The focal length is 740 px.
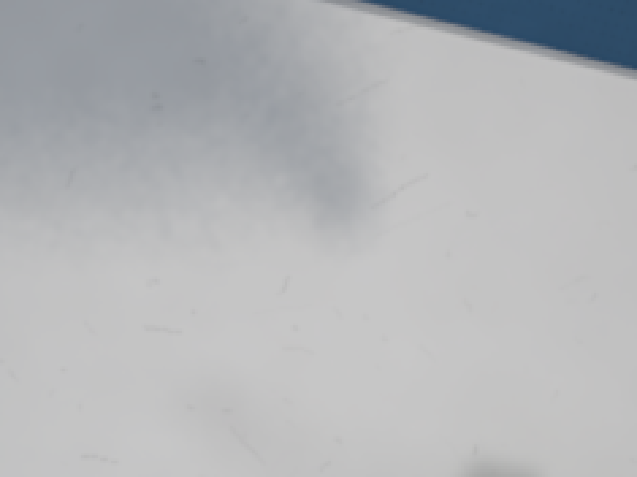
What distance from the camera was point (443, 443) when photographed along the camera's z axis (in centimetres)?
22.5

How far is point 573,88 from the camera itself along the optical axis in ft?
0.64

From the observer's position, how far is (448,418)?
222 millimetres

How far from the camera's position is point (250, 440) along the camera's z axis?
216 mm

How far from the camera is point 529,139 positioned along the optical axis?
0.20 metres

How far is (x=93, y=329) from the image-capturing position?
0.647 ft
